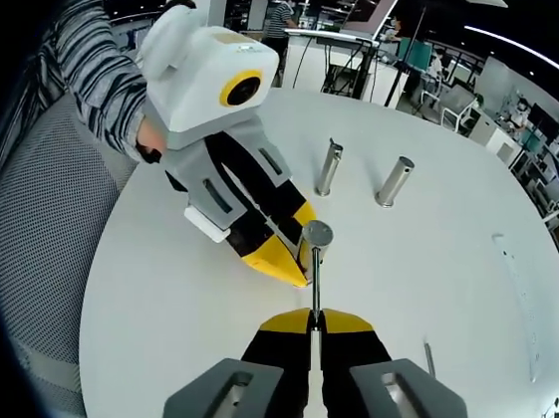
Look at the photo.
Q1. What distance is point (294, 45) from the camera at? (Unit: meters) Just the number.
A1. 1.469

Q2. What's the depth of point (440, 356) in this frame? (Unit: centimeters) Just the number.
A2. 11.6

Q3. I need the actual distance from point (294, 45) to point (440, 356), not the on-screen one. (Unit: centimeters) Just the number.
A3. 211.0

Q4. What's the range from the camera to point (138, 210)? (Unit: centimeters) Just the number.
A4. 20.2

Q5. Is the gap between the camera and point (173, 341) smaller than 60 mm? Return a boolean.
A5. False

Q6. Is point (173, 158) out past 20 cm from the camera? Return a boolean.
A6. False

